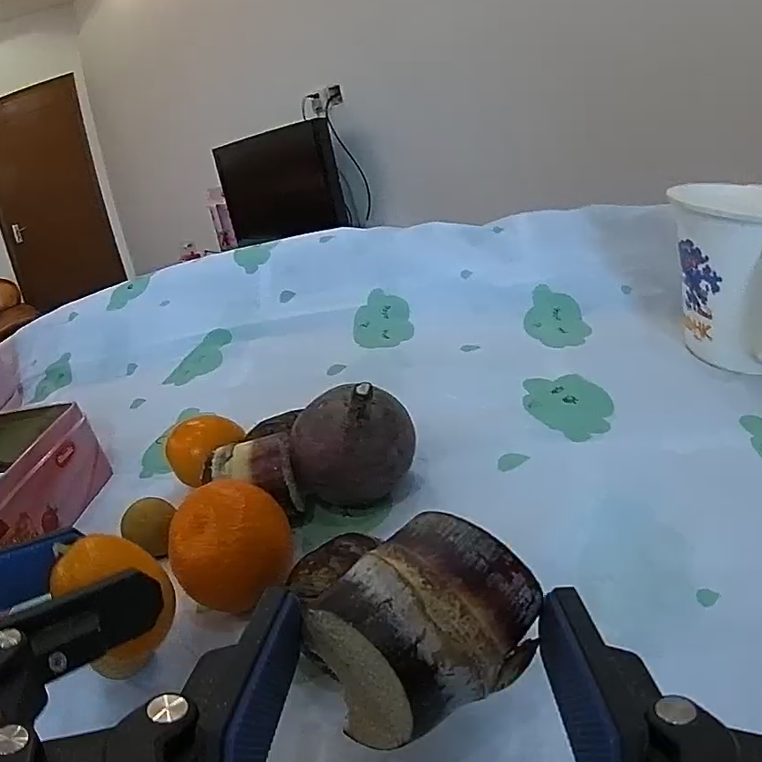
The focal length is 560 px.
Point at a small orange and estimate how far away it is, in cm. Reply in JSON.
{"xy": [190, 442], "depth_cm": 25.3}
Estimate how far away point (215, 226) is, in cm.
239.1
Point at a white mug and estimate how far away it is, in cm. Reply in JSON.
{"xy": [746, 241], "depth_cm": 23.2}
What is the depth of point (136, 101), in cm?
256.7
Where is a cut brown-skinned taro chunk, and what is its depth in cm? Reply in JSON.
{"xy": [427, 619], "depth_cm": 10.2}
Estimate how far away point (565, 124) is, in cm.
117.2
